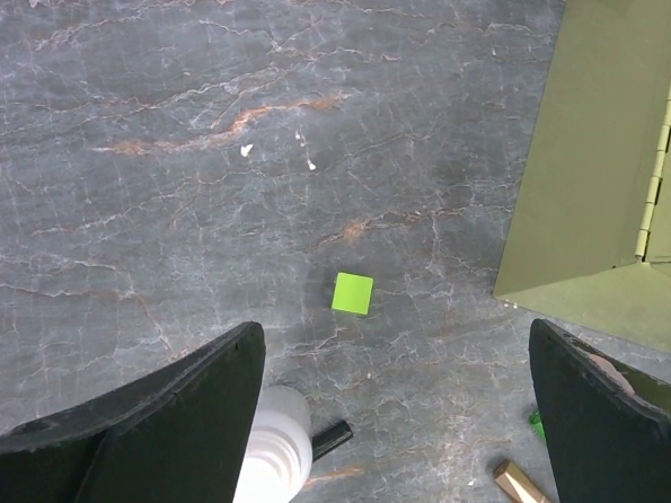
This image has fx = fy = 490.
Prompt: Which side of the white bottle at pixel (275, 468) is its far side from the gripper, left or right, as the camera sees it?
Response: left

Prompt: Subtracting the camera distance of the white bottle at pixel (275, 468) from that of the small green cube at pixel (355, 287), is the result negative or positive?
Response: positive

